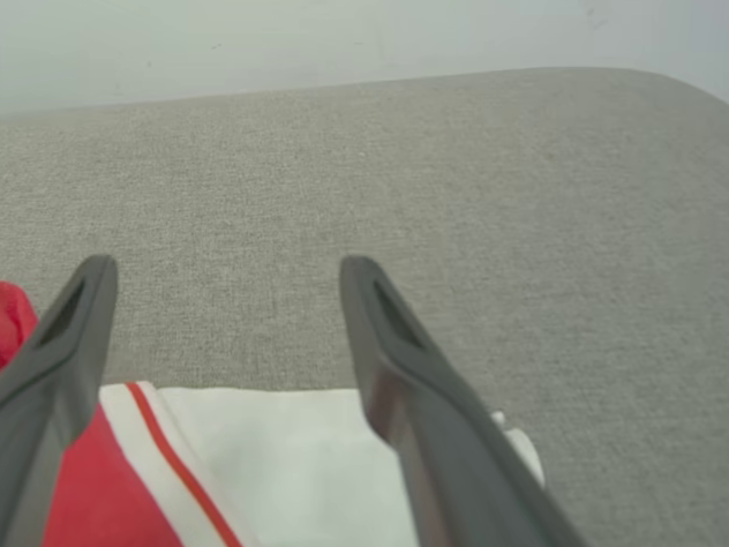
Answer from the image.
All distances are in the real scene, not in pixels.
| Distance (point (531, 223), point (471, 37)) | 0.365 meters |
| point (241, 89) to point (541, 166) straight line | 0.350 meters |
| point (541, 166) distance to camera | 0.335 meters |
